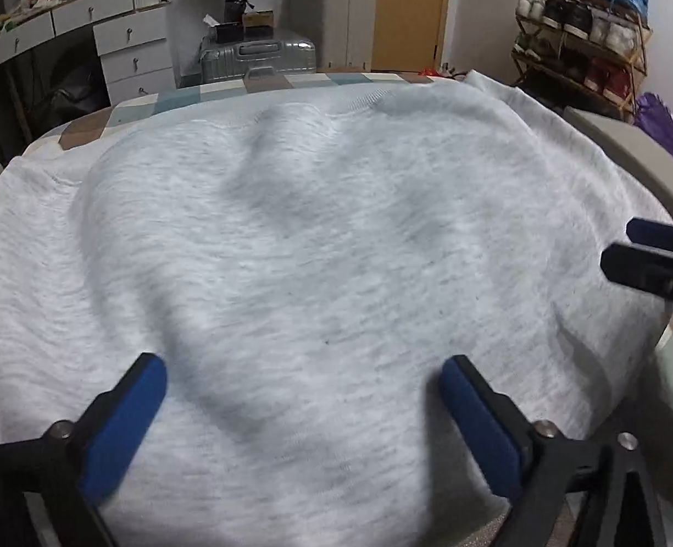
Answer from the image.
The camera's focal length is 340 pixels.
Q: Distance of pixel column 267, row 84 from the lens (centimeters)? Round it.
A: 41 cm.
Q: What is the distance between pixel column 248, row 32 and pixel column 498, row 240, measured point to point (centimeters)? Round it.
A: 161 cm.
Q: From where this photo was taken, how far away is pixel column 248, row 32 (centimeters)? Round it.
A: 123 cm.
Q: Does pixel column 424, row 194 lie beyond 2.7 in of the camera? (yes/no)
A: Yes.
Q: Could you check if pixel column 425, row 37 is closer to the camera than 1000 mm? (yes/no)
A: No.
